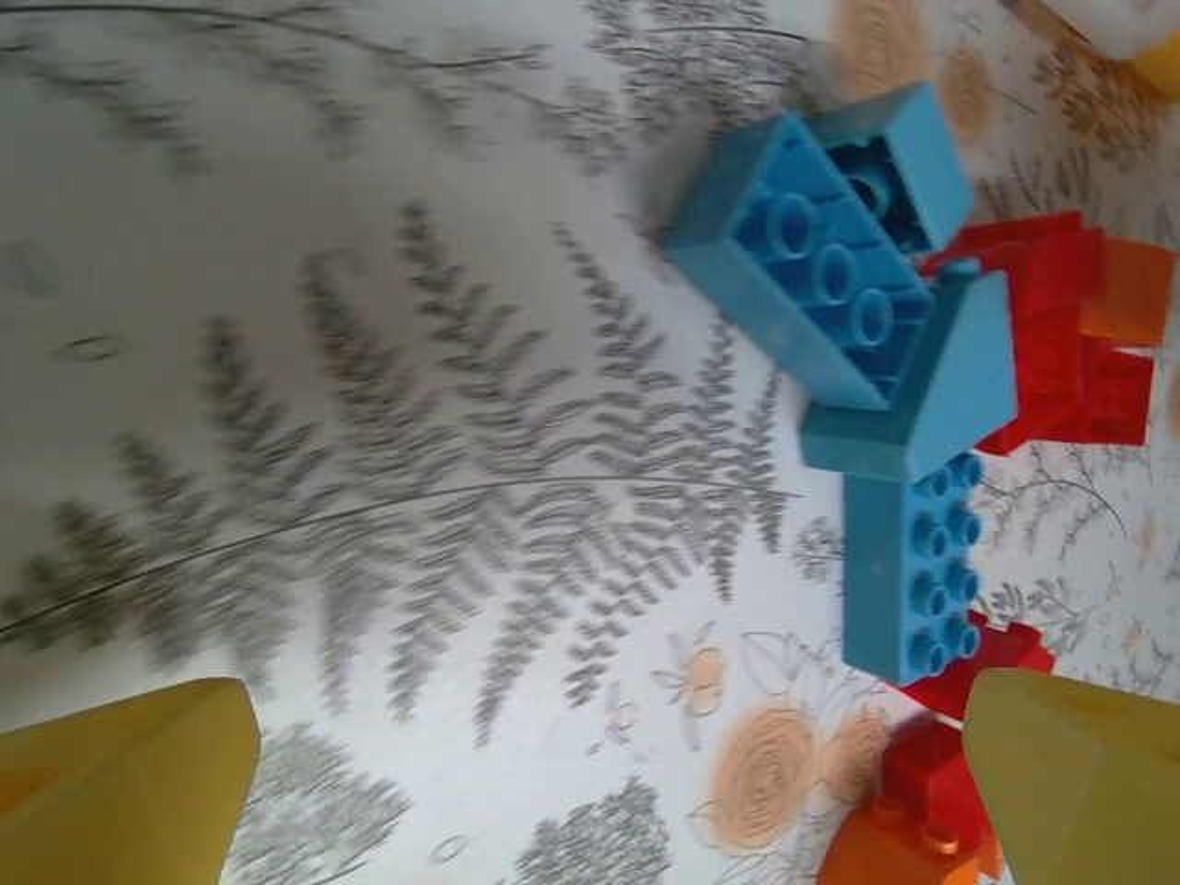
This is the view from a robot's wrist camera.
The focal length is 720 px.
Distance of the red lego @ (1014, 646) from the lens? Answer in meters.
I'd estimate 0.205 meters.
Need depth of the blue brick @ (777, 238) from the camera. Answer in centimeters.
I'd say 14.3 centimeters.
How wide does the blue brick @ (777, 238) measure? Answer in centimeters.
It measures about 3.6 centimeters.
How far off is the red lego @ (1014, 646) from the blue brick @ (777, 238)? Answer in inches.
About 5.7 inches.
